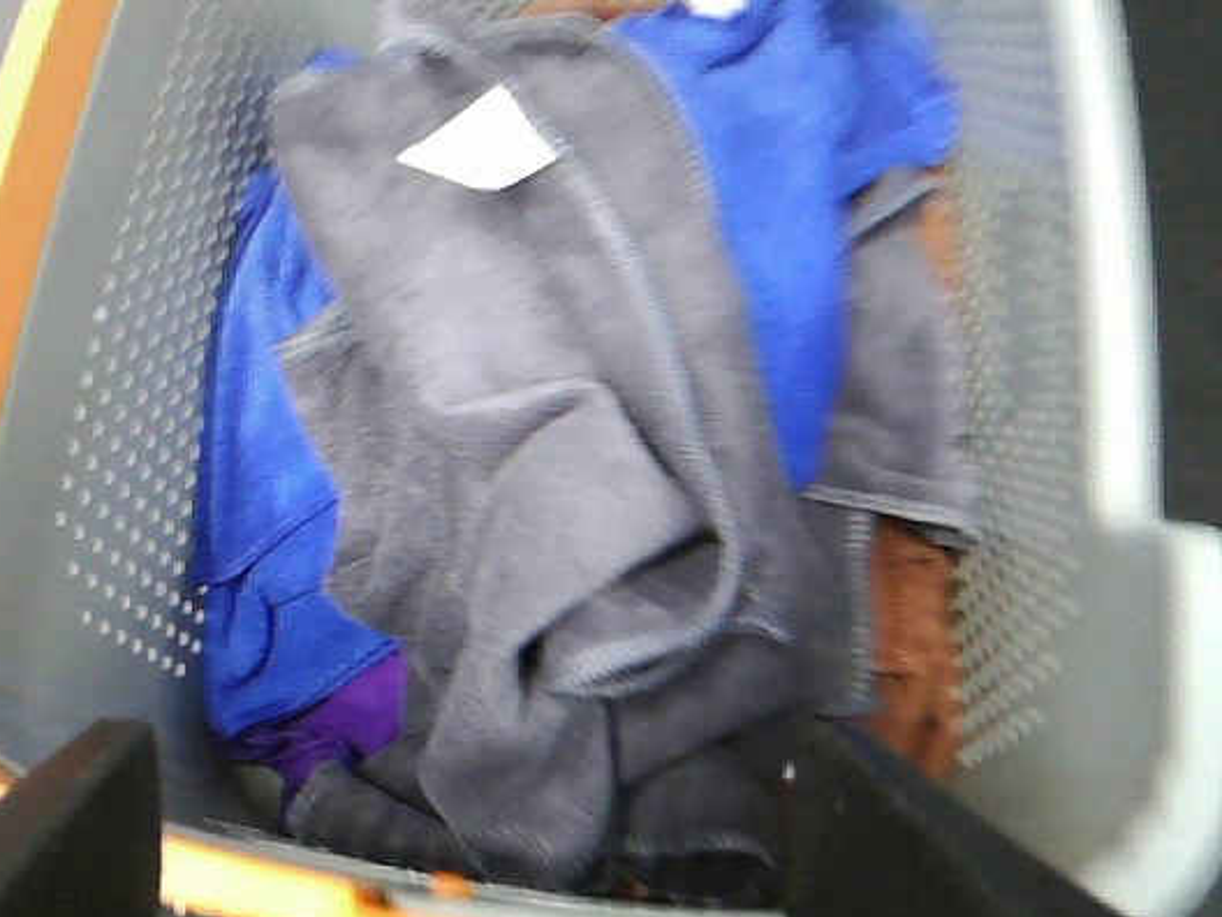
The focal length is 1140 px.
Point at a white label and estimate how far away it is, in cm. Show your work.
Location: (477, 144)
Opposite edges: (451, 119), (501, 191)
Apparent size = √((501 − 451)² + (191 − 119)²) = 88 px
Real size ≈ 2.5 cm
Depth = focal length × real size ÷ apparent size = 1140 × 2.5 ÷ 88 = 32.4 cm
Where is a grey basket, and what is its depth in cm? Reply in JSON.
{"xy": [123, 441], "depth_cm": 33.4}
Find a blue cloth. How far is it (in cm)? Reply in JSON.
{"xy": [781, 207], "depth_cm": 38.7}
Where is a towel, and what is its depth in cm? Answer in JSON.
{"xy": [528, 466], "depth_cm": 28.4}
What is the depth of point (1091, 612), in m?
0.24
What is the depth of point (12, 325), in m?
0.28
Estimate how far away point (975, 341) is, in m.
0.36
